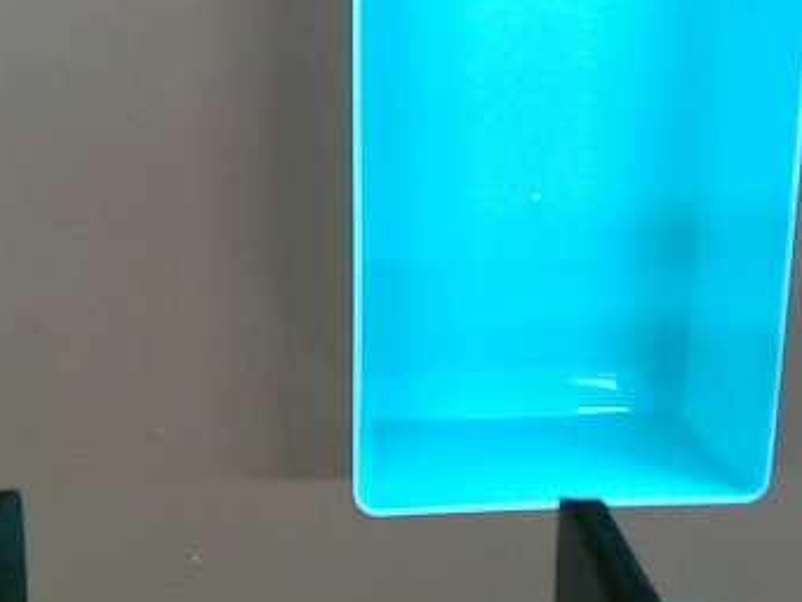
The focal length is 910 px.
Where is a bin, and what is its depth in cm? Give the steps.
Location: (763, 208)
Edge pixels: (353, 222), (796, 222)
Apparent size = 796 - 353 = 443 px
True size ~ 25.8 cm
Distance from the camera = focal length * true size / apparent size = 910 * 25.8 / 443 = 53.0 cm
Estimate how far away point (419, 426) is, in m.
0.604
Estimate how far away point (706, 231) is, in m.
0.585
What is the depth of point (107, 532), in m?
0.612
